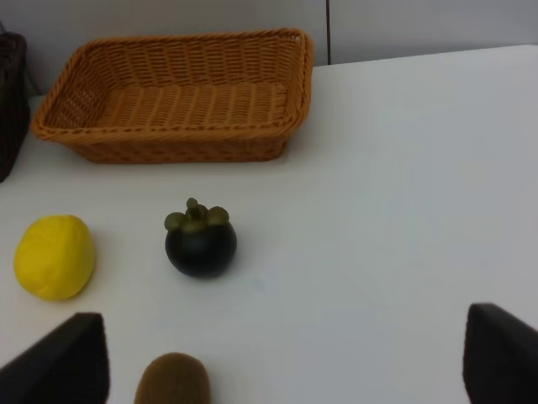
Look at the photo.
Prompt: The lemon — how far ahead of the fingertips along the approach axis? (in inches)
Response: 10.9

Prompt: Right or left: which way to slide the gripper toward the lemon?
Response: left

